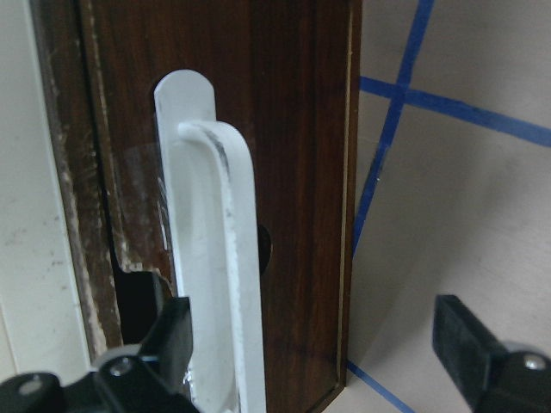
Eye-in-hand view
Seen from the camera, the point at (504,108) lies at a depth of 9 inches.
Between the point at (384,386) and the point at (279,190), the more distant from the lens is the point at (384,386).
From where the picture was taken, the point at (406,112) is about 11 inches away.
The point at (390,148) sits 11 inches from the camera.
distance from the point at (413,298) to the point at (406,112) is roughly 5 inches
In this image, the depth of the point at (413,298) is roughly 12 inches.
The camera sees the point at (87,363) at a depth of 7 inches.
